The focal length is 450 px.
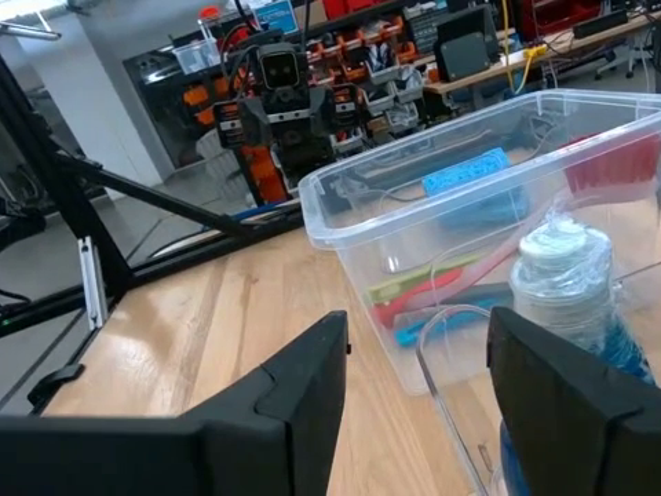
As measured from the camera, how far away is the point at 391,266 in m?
0.29

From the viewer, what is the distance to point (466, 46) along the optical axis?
85.00 inches

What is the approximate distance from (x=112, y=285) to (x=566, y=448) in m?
0.79

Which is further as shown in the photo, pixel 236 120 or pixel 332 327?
pixel 236 120

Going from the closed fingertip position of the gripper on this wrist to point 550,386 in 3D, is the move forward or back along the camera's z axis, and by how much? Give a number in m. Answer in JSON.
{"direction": "back", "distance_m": 0.037}

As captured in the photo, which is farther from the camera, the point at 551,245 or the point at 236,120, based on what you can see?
the point at 236,120

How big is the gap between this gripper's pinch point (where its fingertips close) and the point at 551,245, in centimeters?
6.6

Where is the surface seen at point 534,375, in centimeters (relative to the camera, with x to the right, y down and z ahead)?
(3.7, 2.3, 7.6)

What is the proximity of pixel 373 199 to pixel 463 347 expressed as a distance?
0.19 m

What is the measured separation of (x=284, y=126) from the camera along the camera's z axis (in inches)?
22.44

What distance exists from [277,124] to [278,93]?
0.125ft

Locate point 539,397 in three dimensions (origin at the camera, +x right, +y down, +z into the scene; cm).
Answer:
(3.7, 2.7, 7.6)

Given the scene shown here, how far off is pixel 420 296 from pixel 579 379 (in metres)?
0.24

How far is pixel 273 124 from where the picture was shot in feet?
1.86

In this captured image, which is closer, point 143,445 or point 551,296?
point 143,445

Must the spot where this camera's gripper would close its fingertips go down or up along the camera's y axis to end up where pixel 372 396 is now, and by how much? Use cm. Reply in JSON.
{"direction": "down", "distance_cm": 9.0}

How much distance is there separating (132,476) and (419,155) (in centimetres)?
43.5

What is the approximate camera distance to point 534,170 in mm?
263

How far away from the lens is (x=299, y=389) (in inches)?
2.63

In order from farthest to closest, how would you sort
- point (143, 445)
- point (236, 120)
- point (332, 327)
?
point (236, 120)
point (332, 327)
point (143, 445)

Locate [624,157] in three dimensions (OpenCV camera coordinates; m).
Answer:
(0.196, -0.060, 0.278)

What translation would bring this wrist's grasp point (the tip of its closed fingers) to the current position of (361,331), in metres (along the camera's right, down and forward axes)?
(0.009, 0.058, 0.301)

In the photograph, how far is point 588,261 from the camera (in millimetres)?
138

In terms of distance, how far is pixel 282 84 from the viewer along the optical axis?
1.837 ft

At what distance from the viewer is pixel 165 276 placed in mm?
748

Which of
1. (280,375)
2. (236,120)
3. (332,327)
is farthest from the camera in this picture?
(236,120)
